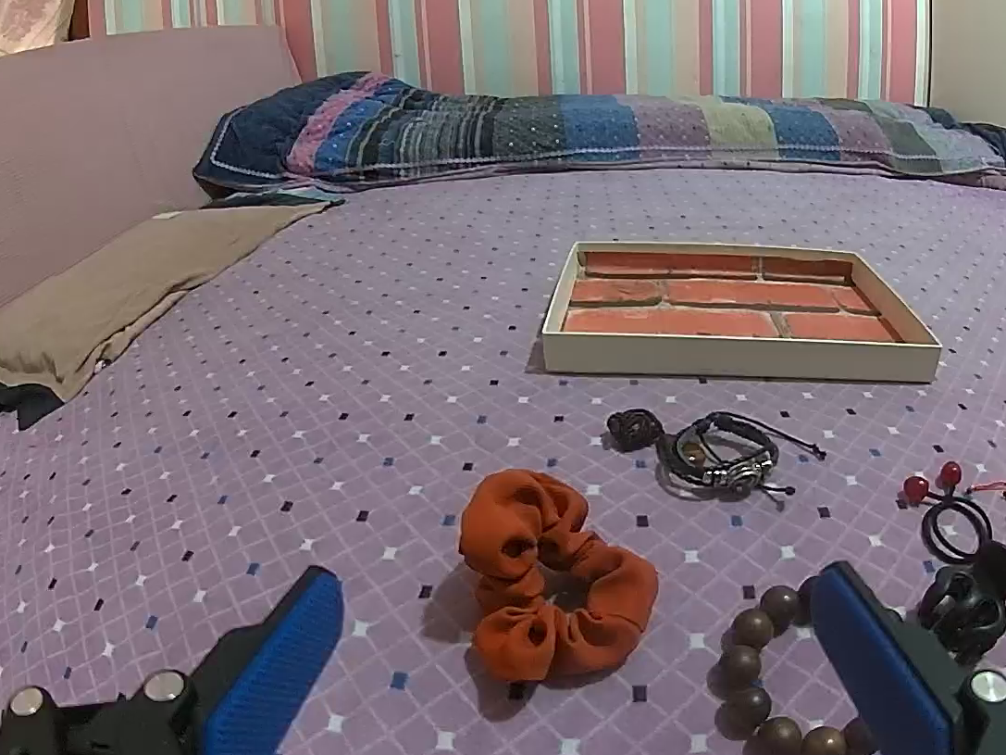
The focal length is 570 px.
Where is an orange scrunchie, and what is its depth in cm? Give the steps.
Pixel: (518, 520)
Edge pixels: (480, 581), (641, 558)
Apparent size = √((641 − 480)² + (581 − 558)²) = 163 px
True size ≈ 7.0 cm
Depth = focal length × true size ÷ apparent size = 570 × 7.0 ÷ 163 = 24.5 cm
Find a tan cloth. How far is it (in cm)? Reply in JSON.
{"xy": [164, 252], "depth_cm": 74.5}
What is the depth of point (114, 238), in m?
0.871
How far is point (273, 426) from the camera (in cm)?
39.1
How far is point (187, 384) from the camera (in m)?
0.458
